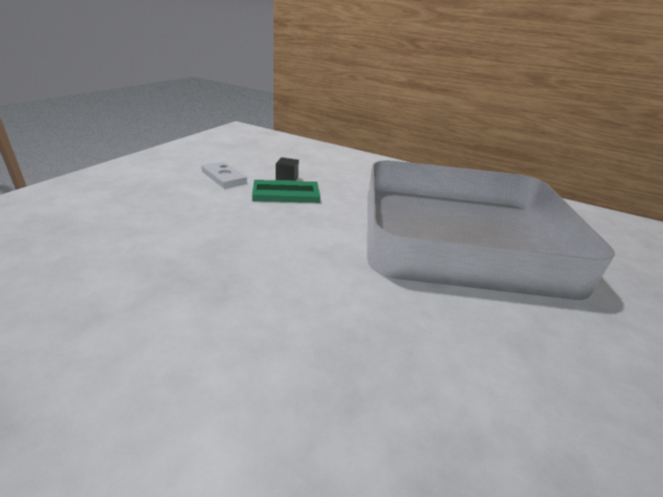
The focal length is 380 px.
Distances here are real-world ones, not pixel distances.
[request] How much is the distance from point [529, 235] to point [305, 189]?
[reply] 38.2 centimeters.
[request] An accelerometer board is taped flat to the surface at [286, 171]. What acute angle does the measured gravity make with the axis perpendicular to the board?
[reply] 90°.
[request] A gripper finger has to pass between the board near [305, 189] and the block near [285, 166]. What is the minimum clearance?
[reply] 1.3 centimeters.
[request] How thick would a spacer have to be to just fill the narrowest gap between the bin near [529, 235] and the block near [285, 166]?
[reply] 14.0 centimeters.
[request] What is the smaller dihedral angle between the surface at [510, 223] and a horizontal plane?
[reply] 0°.
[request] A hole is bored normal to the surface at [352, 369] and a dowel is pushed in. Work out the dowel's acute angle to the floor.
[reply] 90°.
